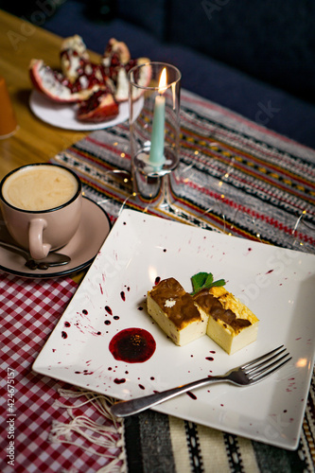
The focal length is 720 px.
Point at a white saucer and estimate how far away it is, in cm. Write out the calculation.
Pixel: (69, 114)
Endpoints: (30, 108), (126, 119)
Span in pixels = √((126 − 30)² + (119 − 108)²) = 97 px
Real span ≈ 14.0 cm
Depth = focal length × real span ÷ span in pixels = 720 × 14.0 ÷ 97 = 103.9 cm
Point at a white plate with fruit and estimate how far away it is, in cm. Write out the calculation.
Pixel: (84, 86)
Endpoints: (29, 102), (149, 68)
Span in pixels = √((149 − 29)² + (102 − 68)²) = 125 px
Real span ≈ 18.2 cm
Depth = focal length × real span ÷ span in pixels = 720 × 18.2 ÷ 125 = 104.8 cm
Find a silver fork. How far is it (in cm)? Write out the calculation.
Pixel: (232, 377)
Endpoints: (113, 411), (290, 357)
Span in pixels = √((290 − 113)² + (411 − 357)²) = 185 px
Real span ≈ 18.8 cm
Depth = focal length × real span ÷ span in pixels = 720 × 18.8 ÷ 185 = 73.2 cm
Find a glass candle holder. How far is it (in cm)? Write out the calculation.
Pixel: (153, 129)
Endpoints: (153, 202), (155, 62)
Span in pixels = √((155 − 153)² + (202 − 62)²) = 140 px
Real span ≈ 17.8 cm
Depth = focal length × real span ÷ span in pixels = 720 × 17.8 ÷ 140 = 91.5 cm
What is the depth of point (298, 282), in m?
0.810
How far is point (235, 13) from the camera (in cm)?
138.5
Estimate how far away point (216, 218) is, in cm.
91.6
